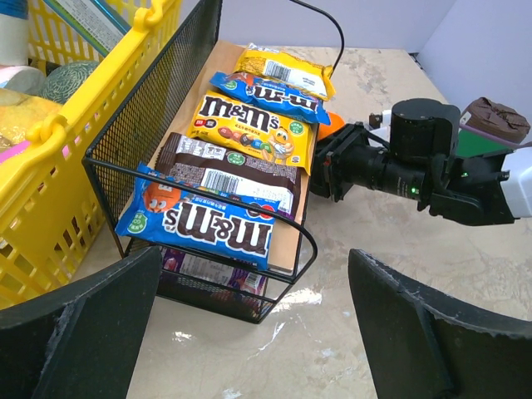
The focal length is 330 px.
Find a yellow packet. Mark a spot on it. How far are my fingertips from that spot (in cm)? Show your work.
Where the fingertips would meet: at (253, 255), depth ≈ 14.8 cm
Yellow packet: at (264, 135), depth ≈ 32.6 cm
Ahead = object depth - fingertip depth = 32.6 - 14.8 = 17.8 cm
Right of the fingertips ≈ 0.2 cm
Down from the fingertips ≈ -9.2 cm
Distance = sqrt(ahead^2 + right^2 + down^2) = sqrt(17.8^2 + 0.2^2 + (-9.2)^2) = 20.0 cm
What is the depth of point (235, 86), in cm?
33.8
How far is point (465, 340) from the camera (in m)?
0.063
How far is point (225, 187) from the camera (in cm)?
28.1
